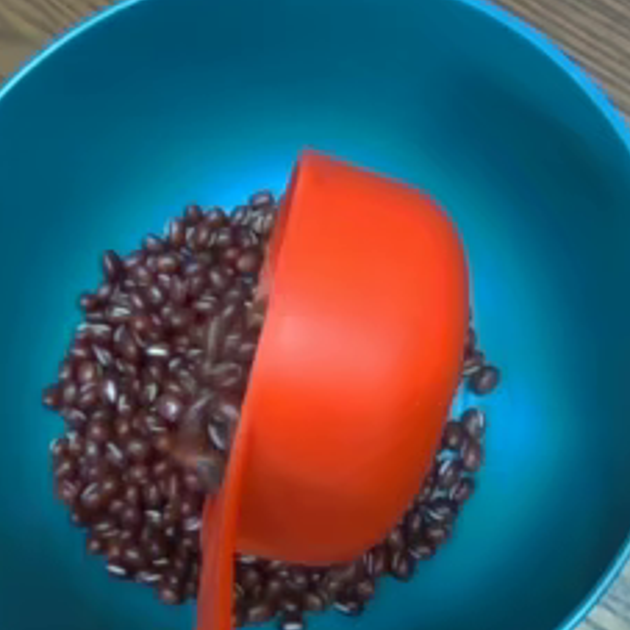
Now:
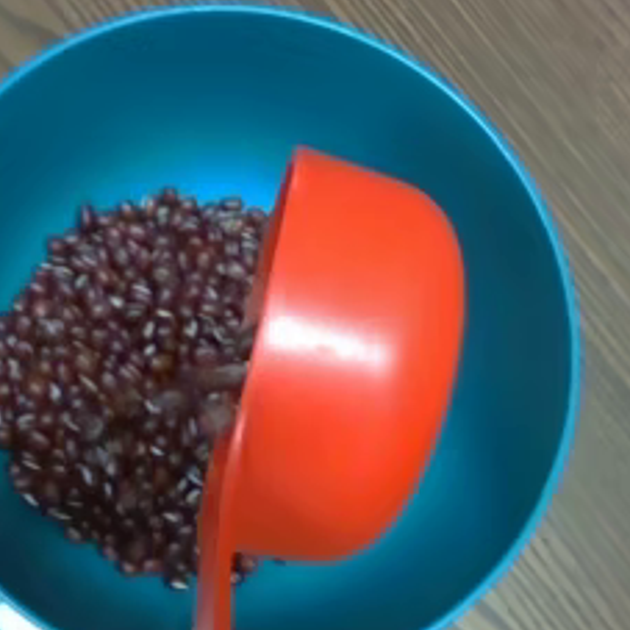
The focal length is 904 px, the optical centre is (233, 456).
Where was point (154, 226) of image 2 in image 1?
[183, 252]
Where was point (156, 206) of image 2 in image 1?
[182, 229]
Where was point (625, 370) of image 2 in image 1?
out of view
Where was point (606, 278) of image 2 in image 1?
out of view
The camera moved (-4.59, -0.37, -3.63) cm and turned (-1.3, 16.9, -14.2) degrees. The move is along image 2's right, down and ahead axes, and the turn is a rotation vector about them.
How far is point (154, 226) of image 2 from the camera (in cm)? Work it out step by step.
Match in image 1: (183, 252)
Lens distortion: small
Corrected for the turn = (183, 252) rotated by (1.3, -16.9, 14.2) degrees = (-36, 178)
Shift in x = -36 - 154 = -190 px
Pixels from centre = -36 - 233 = -269 px
Depth = (focal length * move right - pixels from centre * move ahead) / shift = (904 * (-4.59) - (-269) * (-3.63)) / (-190) = (-4149.36 - 976.47) / (-190) = -5125.83 / (-190) = 27.0 cm
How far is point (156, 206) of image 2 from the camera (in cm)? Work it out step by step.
Match in image 1: (182, 229)
Lens distortion: small
Corrected for the turn = (182, 229) rotated by (1.3, -16.9, 14.2) degrees = (-31, 154)
Shift in x = -31 - 156 = -187 px
Pixels from centre = -31 - 233 = -264 px
Depth = (focal length * move right - pixels from centre * move ahead) / shift = (904 * (-4.59) - (-264) * (-3.63)) / (-187) = (-4149.36 - 958.32) / (-187) = -5107.68 / (-187) = 27.3 cm
